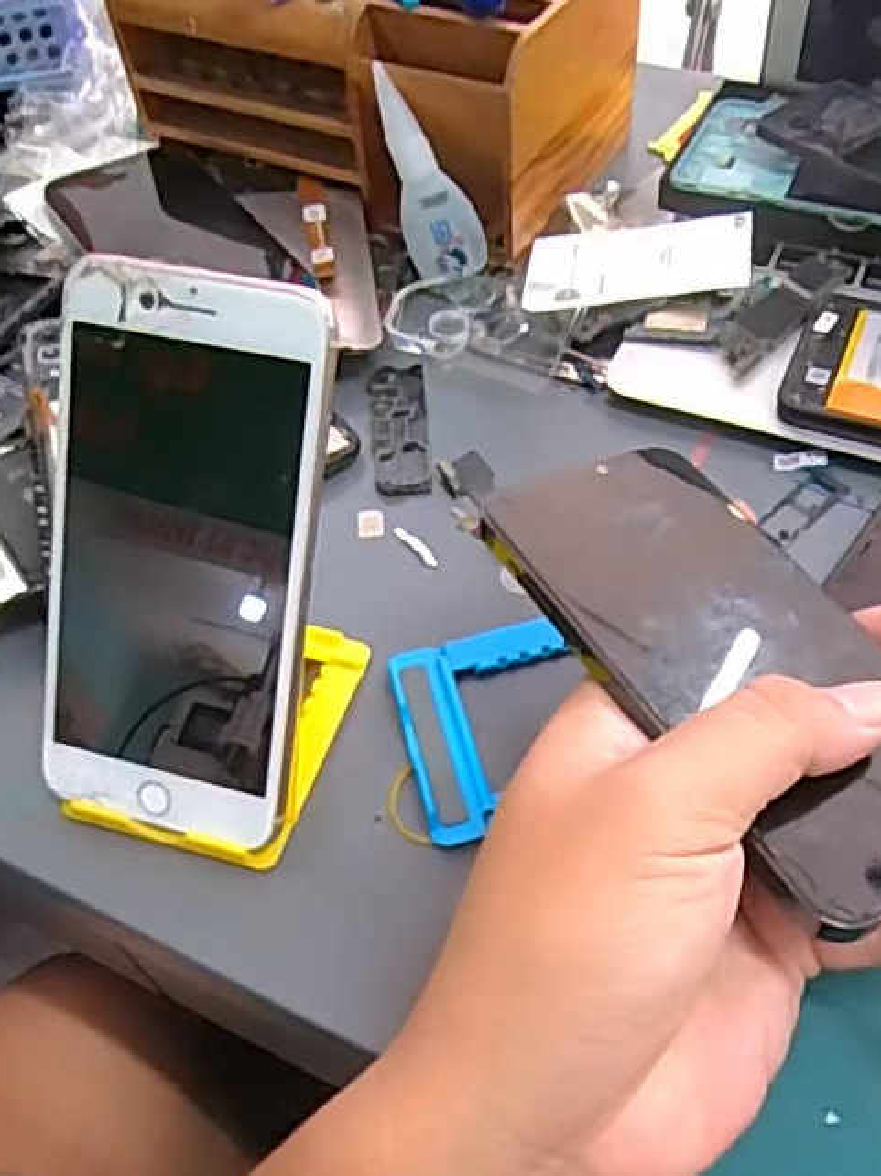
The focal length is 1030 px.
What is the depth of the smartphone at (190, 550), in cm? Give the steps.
Edges: (205, 269), (145, 824)
True size parallel to the image plane ~ 15.3 cm
Size in the image = sqrt((205 - 145)**2 + (824 - 269)**2) = 558 px
Depth = focal length * true size / size in the image = 1030 * 15.3 / 558 = 28.2 cm
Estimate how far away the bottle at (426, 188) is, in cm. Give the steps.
Edges: (381, 63), (446, 278)
True size parallel to the image plane ~ 9.9 cm
Size in the image = sqrt((446 - 381)**2 + (278 - 63)**2) = 225 px
Depth = focal length * true size / size in the image = 1030 * 9.9 / 225 = 45.3 cm
